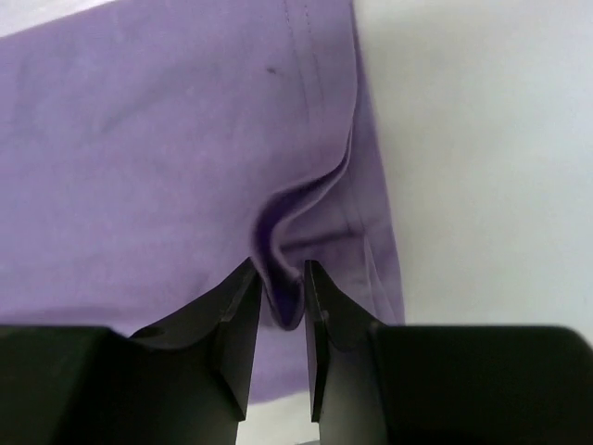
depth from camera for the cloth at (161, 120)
146mm.
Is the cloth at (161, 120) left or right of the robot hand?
Left, judging by the image.
